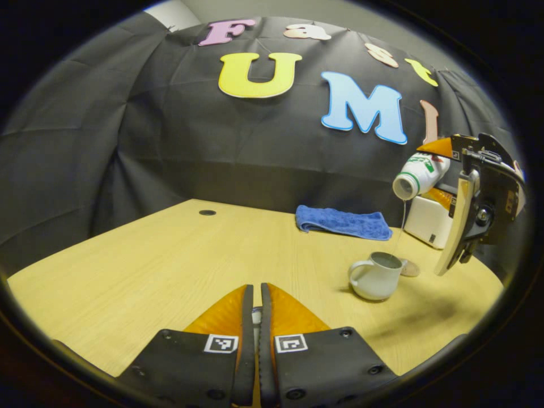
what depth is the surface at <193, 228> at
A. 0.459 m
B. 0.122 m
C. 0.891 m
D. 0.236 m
A
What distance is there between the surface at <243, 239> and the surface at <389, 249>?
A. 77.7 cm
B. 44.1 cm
B
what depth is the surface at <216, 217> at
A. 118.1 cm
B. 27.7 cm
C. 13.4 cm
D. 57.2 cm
D
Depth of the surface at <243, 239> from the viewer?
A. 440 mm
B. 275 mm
A
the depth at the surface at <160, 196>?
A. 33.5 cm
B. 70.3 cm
B
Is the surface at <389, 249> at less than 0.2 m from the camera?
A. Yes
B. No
B
